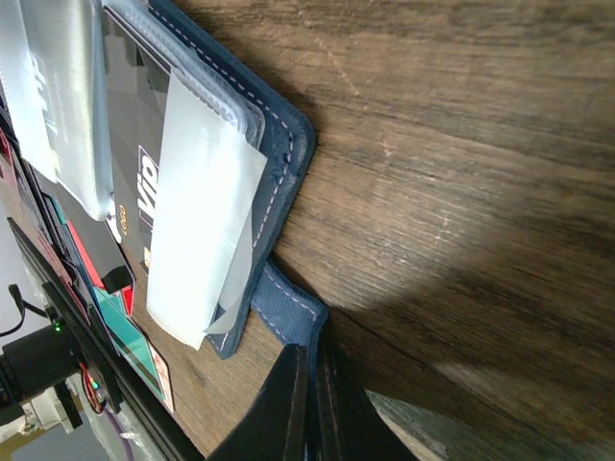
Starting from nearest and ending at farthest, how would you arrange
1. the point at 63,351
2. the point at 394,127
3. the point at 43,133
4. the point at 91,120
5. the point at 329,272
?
1. the point at 394,127
2. the point at 329,272
3. the point at 91,120
4. the point at 43,133
5. the point at 63,351

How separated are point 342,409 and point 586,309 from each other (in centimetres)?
3.9

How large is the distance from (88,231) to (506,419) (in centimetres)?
22.3

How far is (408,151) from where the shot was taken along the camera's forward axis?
6.0 centimetres

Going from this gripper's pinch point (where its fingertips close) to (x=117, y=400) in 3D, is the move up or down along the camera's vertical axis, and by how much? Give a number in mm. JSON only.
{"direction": "down", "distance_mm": 134}

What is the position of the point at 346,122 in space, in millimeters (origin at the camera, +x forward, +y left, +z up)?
(67, -7, 19)

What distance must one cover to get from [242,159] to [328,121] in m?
0.020

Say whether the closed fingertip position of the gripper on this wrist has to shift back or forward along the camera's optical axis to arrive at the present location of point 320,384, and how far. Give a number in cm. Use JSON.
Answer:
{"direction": "back", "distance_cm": 1.9}

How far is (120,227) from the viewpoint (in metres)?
0.145

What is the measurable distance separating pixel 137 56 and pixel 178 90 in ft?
0.058

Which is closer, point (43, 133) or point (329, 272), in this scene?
point (329, 272)

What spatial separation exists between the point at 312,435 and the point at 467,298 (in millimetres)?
43

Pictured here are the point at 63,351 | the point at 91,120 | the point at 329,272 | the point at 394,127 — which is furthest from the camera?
the point at 63,351

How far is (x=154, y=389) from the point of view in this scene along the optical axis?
26.0cm

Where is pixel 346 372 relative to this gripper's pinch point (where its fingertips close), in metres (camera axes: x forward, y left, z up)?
(-0.020, -0.007, 0.006)

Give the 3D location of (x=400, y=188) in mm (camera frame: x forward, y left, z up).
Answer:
(64, -16, 7)

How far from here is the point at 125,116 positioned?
106mm

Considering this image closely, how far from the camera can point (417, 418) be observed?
8.1 centimetres

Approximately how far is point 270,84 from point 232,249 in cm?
4.1

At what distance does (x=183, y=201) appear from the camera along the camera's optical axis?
98 millimetres

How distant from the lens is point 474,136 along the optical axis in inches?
2.07

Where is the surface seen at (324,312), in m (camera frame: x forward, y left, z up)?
(0.089, -0.004, -0.020)

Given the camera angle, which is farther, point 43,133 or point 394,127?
point 43,133

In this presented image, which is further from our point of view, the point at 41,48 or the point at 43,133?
the point at 43,133

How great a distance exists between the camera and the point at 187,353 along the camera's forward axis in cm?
18.1

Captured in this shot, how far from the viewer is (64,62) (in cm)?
11.4

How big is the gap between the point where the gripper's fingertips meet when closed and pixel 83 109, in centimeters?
10.6
